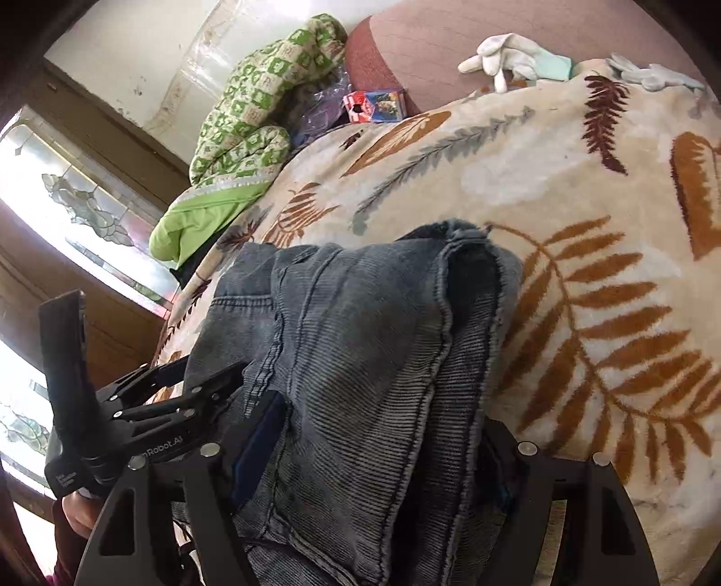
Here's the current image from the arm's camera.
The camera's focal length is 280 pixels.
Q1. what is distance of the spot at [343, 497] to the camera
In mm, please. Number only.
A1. 88

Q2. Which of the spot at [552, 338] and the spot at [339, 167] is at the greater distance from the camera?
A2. spot at [339, 167]

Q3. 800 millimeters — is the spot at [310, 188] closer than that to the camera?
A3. Yep.

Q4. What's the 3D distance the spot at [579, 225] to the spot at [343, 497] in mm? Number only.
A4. 187

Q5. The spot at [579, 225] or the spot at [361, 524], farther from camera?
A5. spot at [579, 225]

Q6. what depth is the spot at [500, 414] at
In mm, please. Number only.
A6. 109

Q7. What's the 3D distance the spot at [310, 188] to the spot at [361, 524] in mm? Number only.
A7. 403

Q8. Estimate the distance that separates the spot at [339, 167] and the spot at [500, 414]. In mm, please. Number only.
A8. 382

